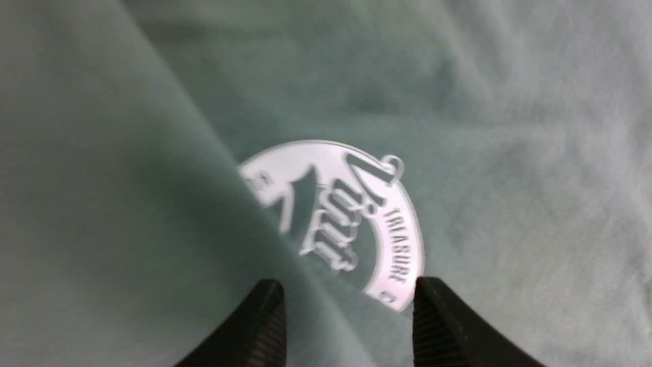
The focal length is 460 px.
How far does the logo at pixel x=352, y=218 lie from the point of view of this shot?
About 17.5 centimetres.
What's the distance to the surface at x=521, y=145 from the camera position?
Around 18.6 centimetres.
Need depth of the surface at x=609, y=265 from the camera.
Roughly 19.4 centimetres from the viewpoint.
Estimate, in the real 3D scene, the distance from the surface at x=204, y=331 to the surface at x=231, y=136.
Estimated: 7.0 centimetres.
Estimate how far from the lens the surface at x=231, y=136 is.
Looks like 16.7 centimetres.
